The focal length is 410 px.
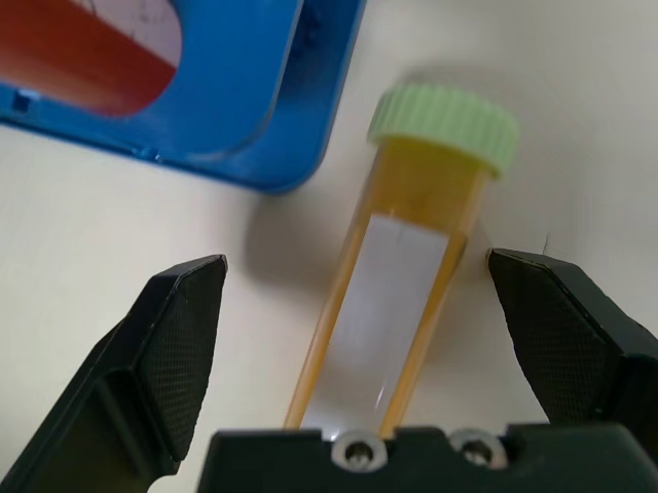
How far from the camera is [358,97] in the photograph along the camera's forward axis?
0.369 ft

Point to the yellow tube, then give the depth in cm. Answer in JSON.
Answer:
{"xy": [412, 278], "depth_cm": 9.1}

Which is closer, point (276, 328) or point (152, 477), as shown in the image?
point (152, 477)

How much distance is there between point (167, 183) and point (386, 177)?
0.072 metres

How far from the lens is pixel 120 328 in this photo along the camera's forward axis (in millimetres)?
67

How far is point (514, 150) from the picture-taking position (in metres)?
0.095

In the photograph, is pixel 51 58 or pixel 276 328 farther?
pixel 276 328

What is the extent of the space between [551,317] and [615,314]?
1.1 centimetres

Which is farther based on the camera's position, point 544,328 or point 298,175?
point 298,175

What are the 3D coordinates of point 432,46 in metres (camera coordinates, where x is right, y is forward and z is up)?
(0.029, 0.108, 0.053)

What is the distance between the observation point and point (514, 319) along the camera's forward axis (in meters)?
0.088

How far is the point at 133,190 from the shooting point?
0.425 feet

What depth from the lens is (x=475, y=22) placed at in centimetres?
10.6

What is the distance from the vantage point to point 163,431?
68 millimetres

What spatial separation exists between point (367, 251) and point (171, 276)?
1.66 inches

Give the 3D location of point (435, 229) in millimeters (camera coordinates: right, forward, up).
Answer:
(25, 90, 4)

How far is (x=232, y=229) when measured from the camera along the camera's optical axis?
0.123 meters
